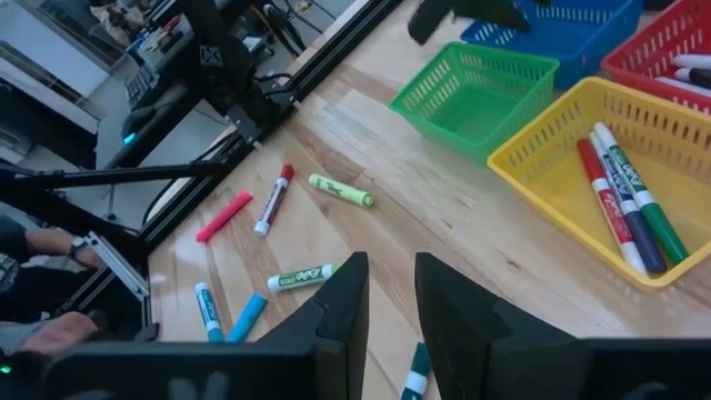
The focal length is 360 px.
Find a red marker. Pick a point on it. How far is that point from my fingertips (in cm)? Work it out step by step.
Where the fingertips would meet: at (391, 264), depth ~ 10.9 cm
Red marker: at (264, 221), depth ~ 51.9 cm
Ahead = object depth - fingertip depth = 51.9 - 10.9 = 41.0 cm
Right of the fingertips ~ -14.3 cm
Down from the fingertips ~ 0.9 cm
Total distance = sqrt(ahead**2 + right**2 + down**2) = sqrt(41.0**2 + (-14.3)**2 + 0.9**2) = 43.4 cm
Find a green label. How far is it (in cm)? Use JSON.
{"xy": [633, 178], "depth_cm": 27.2}
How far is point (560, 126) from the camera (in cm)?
31.1
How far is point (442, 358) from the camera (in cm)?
8.2
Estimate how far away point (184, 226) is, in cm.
68.2
